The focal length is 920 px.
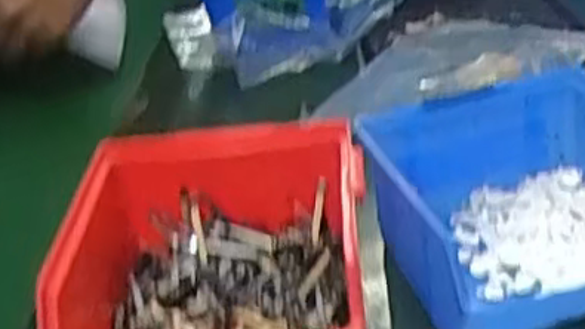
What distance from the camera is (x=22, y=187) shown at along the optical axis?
3.003ft

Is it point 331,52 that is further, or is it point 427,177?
point 331,52

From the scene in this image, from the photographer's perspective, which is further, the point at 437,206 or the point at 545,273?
the point at 437,206

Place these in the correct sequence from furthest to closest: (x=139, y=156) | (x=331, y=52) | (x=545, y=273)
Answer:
(x=331, y=52)
(x=139, y=156)
(x=545, y=273)

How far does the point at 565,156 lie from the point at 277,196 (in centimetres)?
15.0

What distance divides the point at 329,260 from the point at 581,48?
0.257m

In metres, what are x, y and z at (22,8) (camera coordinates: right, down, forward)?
(-0.194, -0.113, 0.680)

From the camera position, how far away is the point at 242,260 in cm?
42.7

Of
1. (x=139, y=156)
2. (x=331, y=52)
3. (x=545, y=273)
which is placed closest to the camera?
(x=545, y=273)

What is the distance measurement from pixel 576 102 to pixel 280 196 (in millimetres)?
151

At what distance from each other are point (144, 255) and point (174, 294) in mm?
35

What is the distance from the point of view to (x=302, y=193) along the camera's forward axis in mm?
447

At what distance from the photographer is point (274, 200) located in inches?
17.78

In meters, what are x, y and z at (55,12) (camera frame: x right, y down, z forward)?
(-0.171, -0.110, 0.680)

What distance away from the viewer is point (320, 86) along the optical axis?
736 mm

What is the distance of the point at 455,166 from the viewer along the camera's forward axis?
1.483ft

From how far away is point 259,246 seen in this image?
1.425 feet

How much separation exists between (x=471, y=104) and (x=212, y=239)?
5.47 inches

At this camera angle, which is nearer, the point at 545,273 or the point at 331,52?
the point at 545,273

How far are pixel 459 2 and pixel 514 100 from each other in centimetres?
27.3

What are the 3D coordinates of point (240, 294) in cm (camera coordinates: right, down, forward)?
(-2.2, 5.7, 40.9)

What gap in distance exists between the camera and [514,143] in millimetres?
452

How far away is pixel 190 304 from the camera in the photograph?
0.419m
